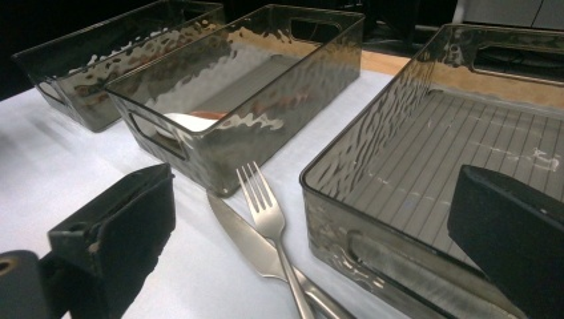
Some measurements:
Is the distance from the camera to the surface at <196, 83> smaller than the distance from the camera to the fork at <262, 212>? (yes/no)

no

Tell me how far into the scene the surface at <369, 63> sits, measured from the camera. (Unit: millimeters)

438 mm

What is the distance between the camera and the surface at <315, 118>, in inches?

12.9 in

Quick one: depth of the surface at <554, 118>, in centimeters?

27.5 cm

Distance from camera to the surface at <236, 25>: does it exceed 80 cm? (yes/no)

no

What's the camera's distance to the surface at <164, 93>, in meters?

0.334 m

